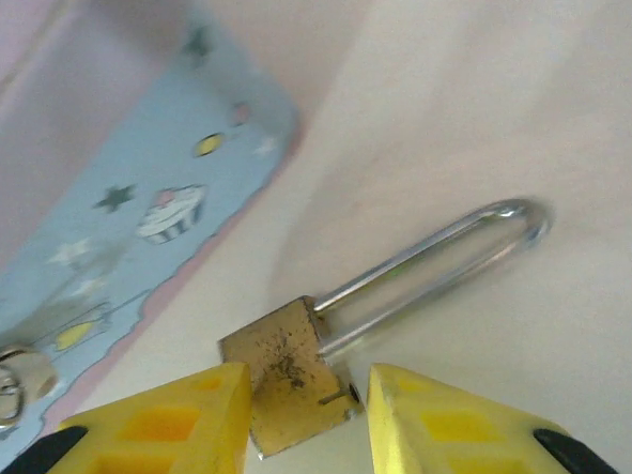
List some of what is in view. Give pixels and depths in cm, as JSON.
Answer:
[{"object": "shackle", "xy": [430, 243], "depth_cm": 10.3}, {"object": "blue cartoon tin", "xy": [140, 228], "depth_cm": 8.6}, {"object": "padlock", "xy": [281, 375], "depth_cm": 9.9}, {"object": "pale tabletop", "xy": [520, 94], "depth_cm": 10.1}]

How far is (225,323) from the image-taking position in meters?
0.118

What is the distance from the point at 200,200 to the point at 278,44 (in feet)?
0.181

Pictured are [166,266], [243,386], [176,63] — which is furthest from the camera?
[166,266]

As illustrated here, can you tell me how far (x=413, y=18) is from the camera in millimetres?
110

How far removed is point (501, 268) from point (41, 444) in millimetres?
95

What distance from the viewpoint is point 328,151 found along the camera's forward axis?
0.113m

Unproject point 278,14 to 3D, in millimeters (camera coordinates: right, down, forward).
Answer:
(-11, -65, 120)

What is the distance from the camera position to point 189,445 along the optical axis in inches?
2.37

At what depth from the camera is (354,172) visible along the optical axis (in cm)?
11.1

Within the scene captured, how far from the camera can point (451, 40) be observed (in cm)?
10.7

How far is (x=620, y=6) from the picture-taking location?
97mm

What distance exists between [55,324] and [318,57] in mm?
94

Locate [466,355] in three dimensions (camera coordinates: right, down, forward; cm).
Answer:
(3.6, 2.8, 10.0)

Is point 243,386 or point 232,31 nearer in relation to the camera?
point 243,386

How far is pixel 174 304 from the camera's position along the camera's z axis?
0.123 meters

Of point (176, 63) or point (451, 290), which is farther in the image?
point (451, 290)

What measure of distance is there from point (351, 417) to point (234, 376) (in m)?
0.031
